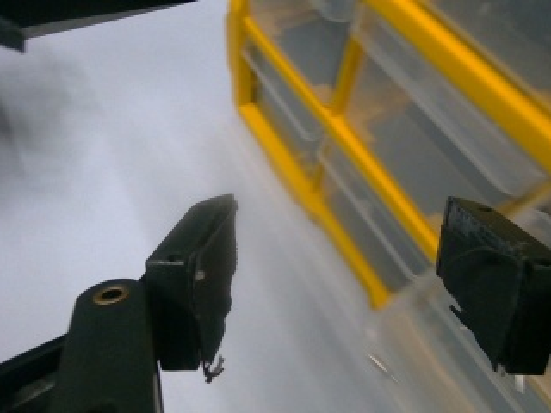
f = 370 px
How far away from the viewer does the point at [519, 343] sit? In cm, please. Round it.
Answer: 7 cm.
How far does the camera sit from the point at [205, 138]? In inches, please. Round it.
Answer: 15 in.
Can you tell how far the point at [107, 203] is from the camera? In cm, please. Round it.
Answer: 34 cm.
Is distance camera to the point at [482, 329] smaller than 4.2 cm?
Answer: No.
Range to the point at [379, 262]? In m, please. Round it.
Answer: 0.28 m.
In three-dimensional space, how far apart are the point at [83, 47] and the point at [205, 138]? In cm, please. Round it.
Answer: 20 cm.
